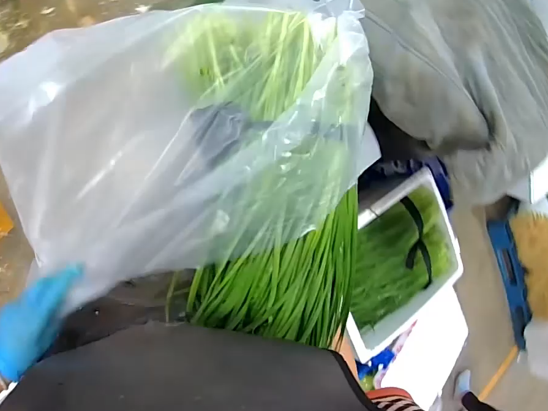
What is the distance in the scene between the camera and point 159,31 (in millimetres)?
325

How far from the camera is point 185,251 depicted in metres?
0.361

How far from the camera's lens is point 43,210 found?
0.370 m

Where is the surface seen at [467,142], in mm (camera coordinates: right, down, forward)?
(467, -157, 797)

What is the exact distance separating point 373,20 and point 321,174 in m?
0.517

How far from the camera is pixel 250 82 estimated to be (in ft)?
1.167

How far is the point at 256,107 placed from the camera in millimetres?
355

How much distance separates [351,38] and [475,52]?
72.2cm

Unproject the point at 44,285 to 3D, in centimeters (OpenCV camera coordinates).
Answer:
(-25.9, 8.9, 36.5)

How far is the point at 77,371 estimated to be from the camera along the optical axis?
254mm

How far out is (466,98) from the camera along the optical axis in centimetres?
74.5

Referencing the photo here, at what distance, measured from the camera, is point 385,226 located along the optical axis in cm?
130.1

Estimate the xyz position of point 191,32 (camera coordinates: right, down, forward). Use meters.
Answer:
(-0.067, -0.167, 0.330)

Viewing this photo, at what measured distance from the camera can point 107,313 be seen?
1.491 feet

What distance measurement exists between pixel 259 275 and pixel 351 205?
13.3 cm
